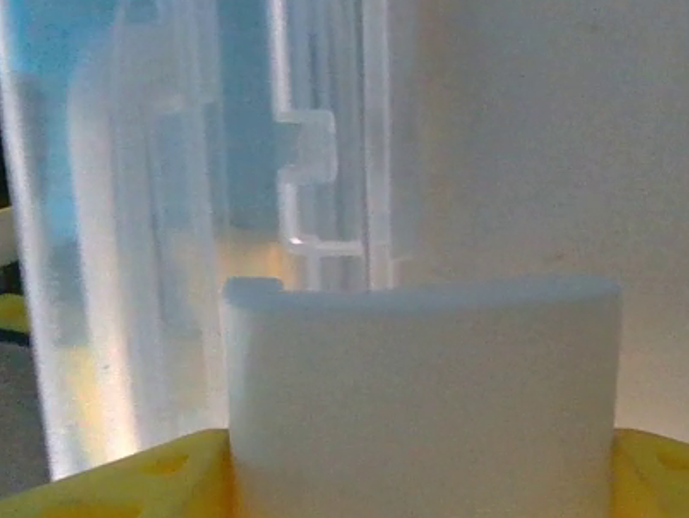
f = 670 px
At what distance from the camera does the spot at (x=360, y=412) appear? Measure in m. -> It's 0.076m away.
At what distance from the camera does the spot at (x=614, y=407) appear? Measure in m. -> It's 0.079m away.
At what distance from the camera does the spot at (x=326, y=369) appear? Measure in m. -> It's 0.076m away.
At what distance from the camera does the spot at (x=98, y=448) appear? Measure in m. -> It's 0.159m away.
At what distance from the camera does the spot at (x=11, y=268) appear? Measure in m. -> It's 0.223m away.
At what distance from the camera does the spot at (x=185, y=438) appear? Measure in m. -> It's 0.090m away.
